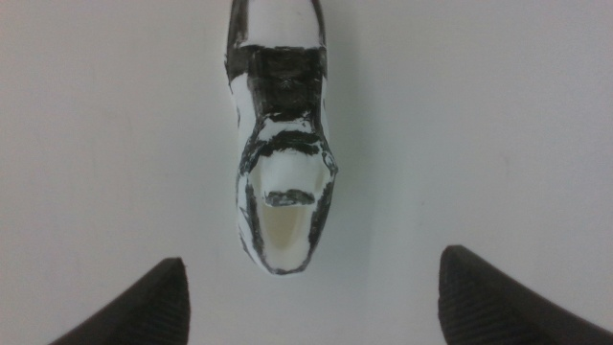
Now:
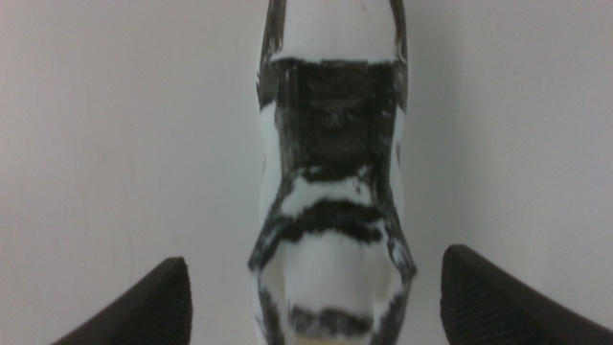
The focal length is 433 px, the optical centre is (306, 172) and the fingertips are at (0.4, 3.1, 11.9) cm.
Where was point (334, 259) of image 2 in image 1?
[292, 163]
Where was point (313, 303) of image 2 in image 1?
[282, 188]
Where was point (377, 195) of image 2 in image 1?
[315, 127]
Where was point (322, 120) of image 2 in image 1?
[278, 84]
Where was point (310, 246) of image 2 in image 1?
[278, 157]
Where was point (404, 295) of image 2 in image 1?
[332, 183]
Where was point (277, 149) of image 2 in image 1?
[251, 102]
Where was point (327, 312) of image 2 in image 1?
[290, 191]
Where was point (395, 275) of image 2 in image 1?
[326, 172]
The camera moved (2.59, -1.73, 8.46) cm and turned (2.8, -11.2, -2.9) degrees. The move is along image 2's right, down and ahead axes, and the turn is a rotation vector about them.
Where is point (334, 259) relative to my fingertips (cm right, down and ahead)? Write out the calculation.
In image 1: (292, 163)
Lens distortion: small
Without the rotation = (292, 163) rotated by (-2.8, 11.2, 2.9) degrees = (377, 186)
Shift in y = 186 - 259 = -73 px
Pixels from centre = 186 - 172 = 14 px
Depth = (focal length * move down - pixels from centre * move ahead) / shift = (433 * (-1.73) - 14 * 8.46) / (-73) = (-749.09 - 118.44) / (-73) = -867.53 / (-73) = 11.9 cm
Right of the camera = (x - centre x) * depth / focal length = (334 - 306) * 11.9 / 433 = 0.8 cm
Down from the camera = (y - centre y) * depth / focal length = (259 - 172) * 11.9 / 433 = 2.4 cm
From the fingertips = (right, down, depth) - fingertips = (0.8, 2.4, 11.9) - (0.4, 3.1, 11.9) = (0.4, -0.7, 0.0) cm
Between the fingers? yes
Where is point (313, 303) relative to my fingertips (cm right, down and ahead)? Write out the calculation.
In image 1: (282, 188)
Lens distortion: small
Without the rotation = (282, 188) rotated by (-2.8, 11.2, 2.9) degrees = (366, 210)
Shift in y = 210 - 303 = -93 px
Pixels from centre = 210 - 172 = 38 px
Depth = (focal length * move down - pixels from centre * move ahead) / shift = (433 * (-1.73) - 38 * 8.46) / (-93) = (-749.09 - 321.48) / (-93) = -1070.57 / (-93) = 11.5 cm
Right of the camera = (x - centre x) * depth / focal length = (313 - 306) * 11.5 / 433 = 0.2 cm
Down from the camera = (y - centre y) * depth / focal length = (303 - 172) * 11.5 / 433 = 3.5 cm
From the fingertips = (right, down, depth) - fingertips = (0.2, 3.5, 11.5) - (0.4, 3.1, 11.9) = (-0.2, 0.4, -0.4) cm
Between the fingers? yes
